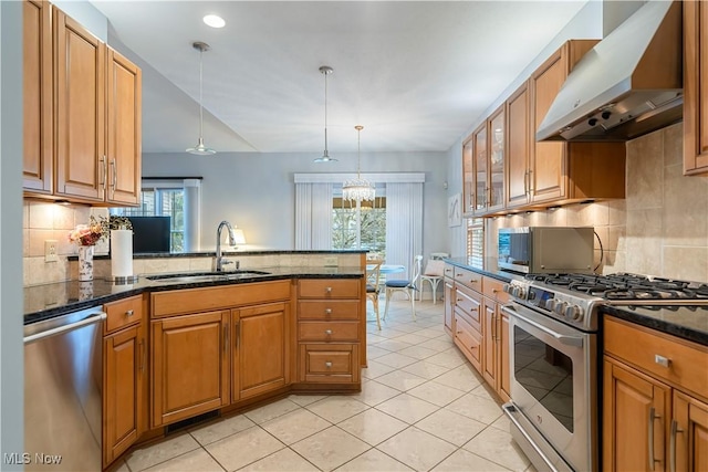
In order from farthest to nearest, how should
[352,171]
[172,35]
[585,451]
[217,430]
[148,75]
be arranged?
1. [352,171]
2. [148,75]
3. [172,35]
4. [217,430]
5. [585,451]

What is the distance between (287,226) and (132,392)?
480cm

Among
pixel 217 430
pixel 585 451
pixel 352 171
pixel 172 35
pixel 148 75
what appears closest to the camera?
pixel 585 451

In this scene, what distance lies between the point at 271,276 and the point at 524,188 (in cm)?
190

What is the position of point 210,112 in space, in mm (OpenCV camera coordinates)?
(-1753, -1516, 4379)

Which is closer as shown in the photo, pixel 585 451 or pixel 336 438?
pixel 585 451

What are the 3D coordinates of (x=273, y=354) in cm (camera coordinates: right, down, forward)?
(-55, 81, 244)

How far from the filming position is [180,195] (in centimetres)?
667

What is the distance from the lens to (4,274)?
514 mm

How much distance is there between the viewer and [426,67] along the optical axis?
318cm

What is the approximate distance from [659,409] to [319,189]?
5771mm

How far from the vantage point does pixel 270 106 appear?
415 cm

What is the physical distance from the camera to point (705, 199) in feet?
5.29

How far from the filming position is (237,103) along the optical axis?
13.3 feet

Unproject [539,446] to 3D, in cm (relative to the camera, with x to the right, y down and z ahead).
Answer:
(87, 99, 168)

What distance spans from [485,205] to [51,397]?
3.35 metres

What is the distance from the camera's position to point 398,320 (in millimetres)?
4867

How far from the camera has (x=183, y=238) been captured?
259 inches

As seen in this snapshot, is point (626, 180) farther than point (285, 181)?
No

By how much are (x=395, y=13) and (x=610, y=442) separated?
2.60 m

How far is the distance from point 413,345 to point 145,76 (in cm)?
387

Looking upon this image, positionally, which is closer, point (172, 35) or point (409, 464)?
point (409, 464)

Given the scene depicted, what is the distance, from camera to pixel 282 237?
654 cm
